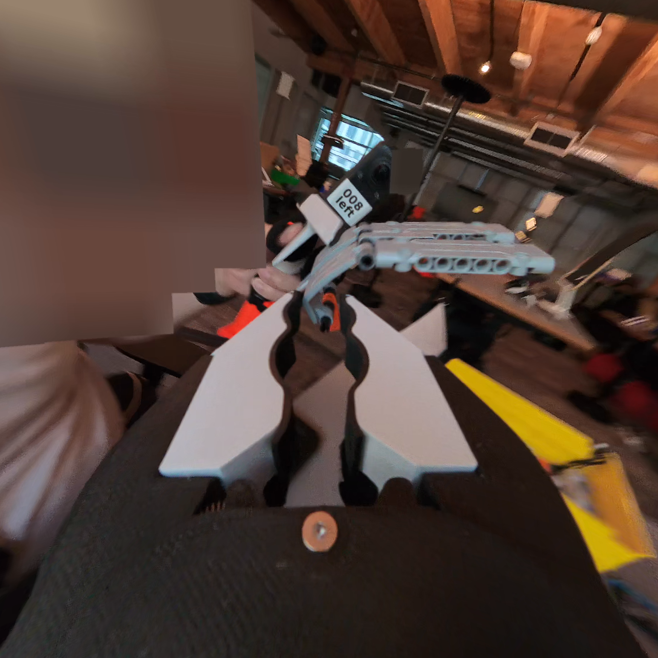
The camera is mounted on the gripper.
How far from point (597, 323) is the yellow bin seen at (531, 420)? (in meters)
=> roughly 5.05 meters
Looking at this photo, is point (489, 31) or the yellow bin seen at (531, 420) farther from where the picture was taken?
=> point (489, 31)
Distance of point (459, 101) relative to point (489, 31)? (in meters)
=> roughly 3.44 meters
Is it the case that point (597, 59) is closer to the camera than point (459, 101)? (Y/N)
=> N
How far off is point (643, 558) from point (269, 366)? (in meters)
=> roughly 0.72 meters
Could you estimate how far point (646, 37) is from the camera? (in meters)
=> roughly 3.33 meters
